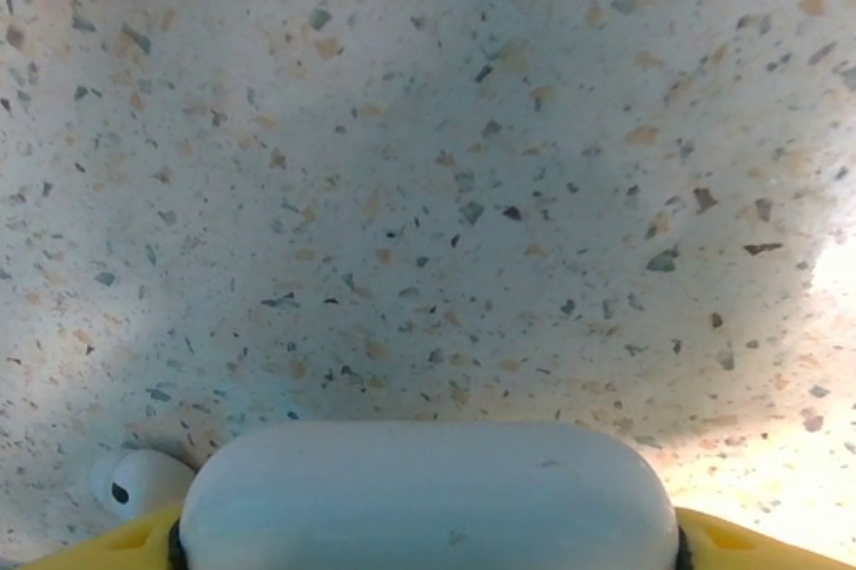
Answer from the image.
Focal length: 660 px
The distance from the fingertips to the white charging case at pixel (422, 550) is 1.0in.
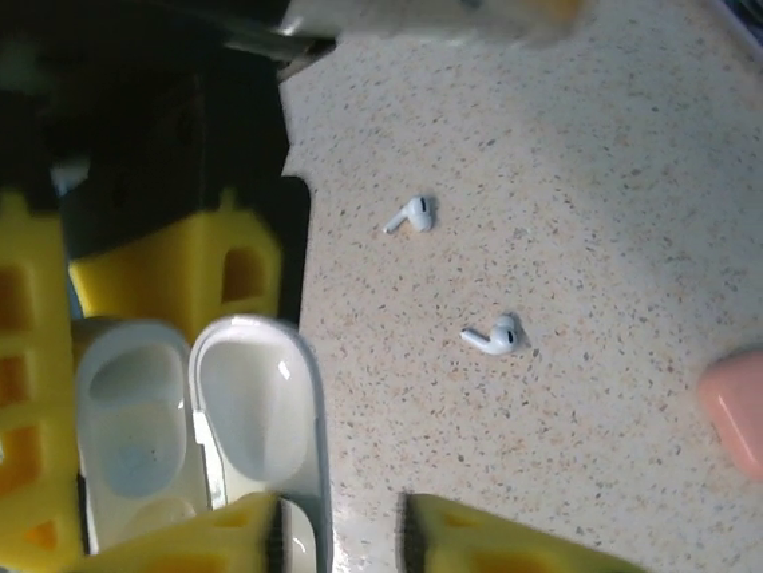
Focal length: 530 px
The distance from the fingertips to the lid at pixel (257, 400) is 1.1in.
